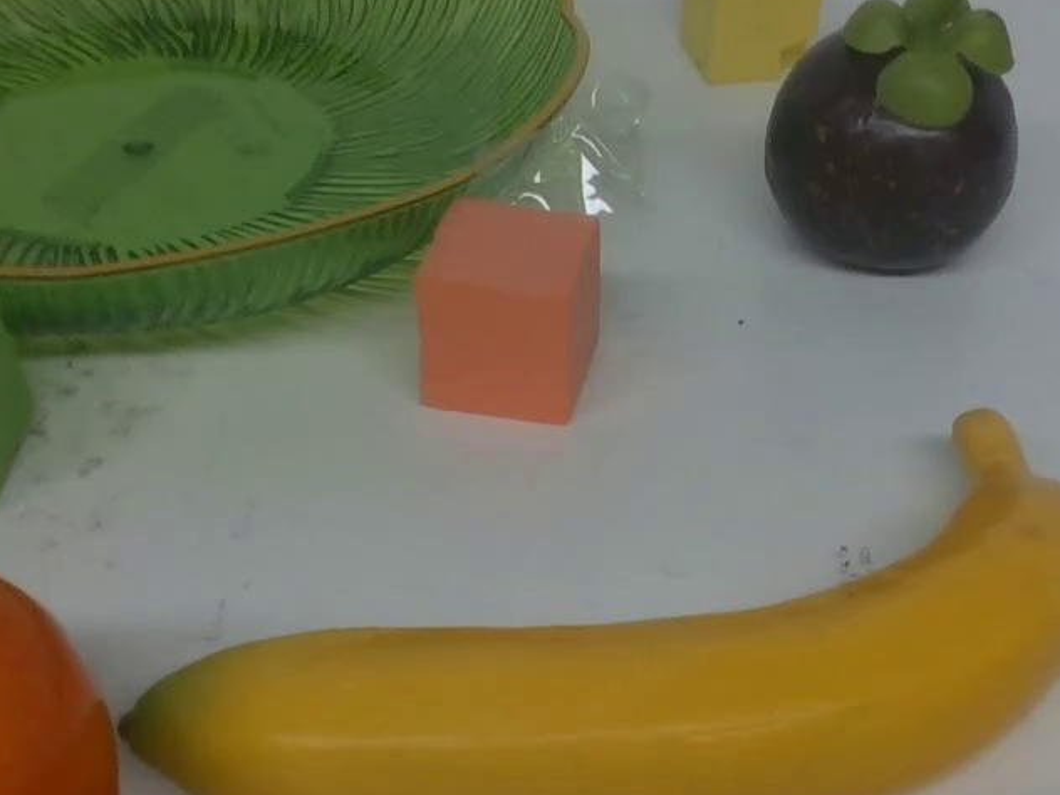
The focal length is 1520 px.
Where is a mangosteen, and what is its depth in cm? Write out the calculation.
Position in the image: (894, 123)
Edges: (794, 227), (1010, 46)
Size in the image = √((1010 − 794)² + (227 − 46)²) = 282 px
True size ≈ 6.8 cm
Distance = focal length × true size ÷ size in the image = 1520 × 6.8 ÷ 282 = 36.7 cm
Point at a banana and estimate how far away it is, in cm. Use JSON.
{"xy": [686, 730], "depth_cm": 25.4}
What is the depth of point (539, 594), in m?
0.318
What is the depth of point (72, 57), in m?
0.475
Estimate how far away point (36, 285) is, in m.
0.333
